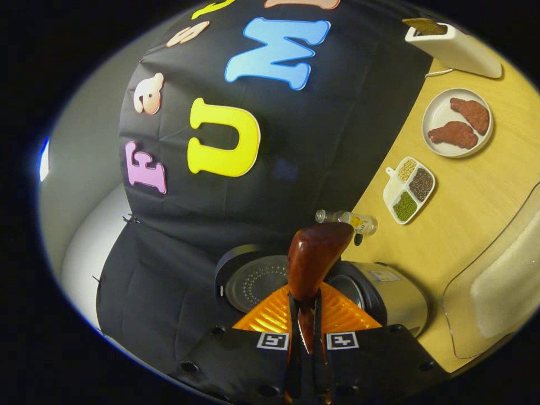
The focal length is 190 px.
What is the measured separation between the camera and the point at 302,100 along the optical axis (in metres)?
0.486

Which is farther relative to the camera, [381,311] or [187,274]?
[187,274]

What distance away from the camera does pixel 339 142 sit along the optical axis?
1.789ft

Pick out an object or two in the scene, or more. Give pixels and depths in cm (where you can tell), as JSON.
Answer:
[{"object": "wooden spoon", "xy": [314, 256], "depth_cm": 8.1}, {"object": "small bottle", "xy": [347, 220]}, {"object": "clear rice tray", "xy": [513, 269]}, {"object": "rice cooker", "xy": [389, 295], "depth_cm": 19.9}, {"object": "white chopstick holder", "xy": [453, 48]}, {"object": "table", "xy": [480, 190]}]

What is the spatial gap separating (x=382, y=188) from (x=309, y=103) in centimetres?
40.1

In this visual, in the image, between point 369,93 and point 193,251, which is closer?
point 369,93

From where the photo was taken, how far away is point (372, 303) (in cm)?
19.6

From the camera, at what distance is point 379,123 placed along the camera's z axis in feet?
1.517

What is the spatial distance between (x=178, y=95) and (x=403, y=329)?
87.1cm

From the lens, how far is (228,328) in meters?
0.065

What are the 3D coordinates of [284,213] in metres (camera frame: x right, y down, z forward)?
(0.063, 0.053, 0.765)

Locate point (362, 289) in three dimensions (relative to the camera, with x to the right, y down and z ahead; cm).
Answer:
(14.1, 16.1, 23.0)

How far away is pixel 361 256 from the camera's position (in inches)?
21.51

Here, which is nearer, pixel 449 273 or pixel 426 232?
pixel 449 273

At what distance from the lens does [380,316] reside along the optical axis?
167mm

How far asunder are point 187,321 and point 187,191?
806 millimetres

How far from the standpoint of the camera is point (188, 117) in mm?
592

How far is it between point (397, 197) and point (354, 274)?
0.955ft
